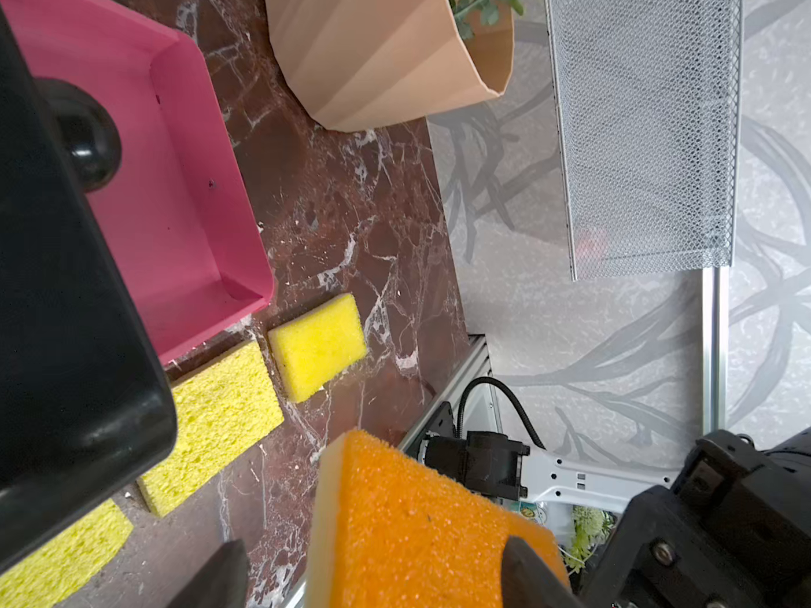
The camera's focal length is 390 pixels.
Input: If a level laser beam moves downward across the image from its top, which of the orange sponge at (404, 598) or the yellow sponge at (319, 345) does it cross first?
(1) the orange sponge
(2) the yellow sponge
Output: 2
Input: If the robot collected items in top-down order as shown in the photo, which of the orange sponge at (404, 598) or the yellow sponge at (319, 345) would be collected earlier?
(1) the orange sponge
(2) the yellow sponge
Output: 2
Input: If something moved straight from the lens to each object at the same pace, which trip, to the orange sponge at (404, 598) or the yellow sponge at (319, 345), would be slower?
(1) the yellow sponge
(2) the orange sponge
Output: 1
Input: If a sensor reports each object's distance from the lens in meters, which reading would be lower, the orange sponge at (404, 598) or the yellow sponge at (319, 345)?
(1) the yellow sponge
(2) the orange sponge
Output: 2
